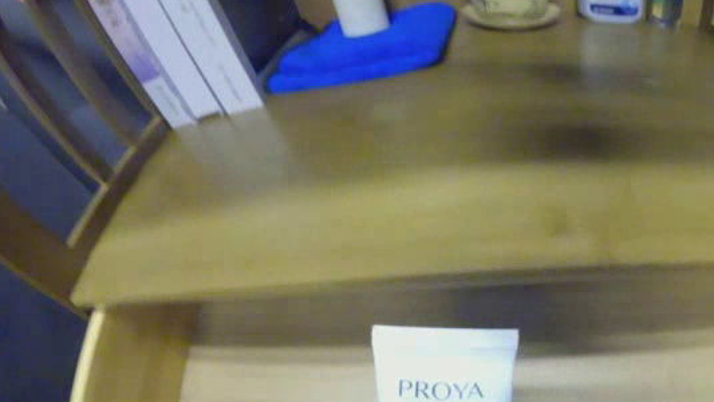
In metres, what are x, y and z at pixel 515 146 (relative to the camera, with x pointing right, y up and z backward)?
(0.082, 0.037, -0.222)

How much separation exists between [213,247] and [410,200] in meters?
0.113

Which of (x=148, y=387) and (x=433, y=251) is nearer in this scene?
(x=433, y=251)

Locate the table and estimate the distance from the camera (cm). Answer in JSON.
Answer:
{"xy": [492, 182], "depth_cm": 20.5}

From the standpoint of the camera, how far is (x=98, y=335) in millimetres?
236

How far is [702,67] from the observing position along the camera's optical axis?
25.5 cm

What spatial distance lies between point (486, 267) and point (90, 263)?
276 millimetres

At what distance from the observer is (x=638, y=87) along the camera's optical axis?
24.4cm

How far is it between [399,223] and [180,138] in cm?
25.6

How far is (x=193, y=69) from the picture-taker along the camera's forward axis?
0.319m

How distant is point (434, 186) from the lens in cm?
21.4

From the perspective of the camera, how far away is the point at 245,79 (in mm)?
328

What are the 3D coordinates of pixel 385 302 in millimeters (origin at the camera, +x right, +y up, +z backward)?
(20, -85, -309)

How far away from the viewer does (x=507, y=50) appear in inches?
12.57

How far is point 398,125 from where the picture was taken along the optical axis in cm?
26.7

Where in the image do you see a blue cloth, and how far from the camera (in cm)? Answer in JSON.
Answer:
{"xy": [365, 48], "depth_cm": 33.2}

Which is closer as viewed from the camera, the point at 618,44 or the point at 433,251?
the point at 433,251

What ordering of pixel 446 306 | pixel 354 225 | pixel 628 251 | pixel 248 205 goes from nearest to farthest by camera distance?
pixel 628 251 < pixel 354 225 < pixel 248 205 < pixel 446 306

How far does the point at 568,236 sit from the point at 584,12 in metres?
0.313
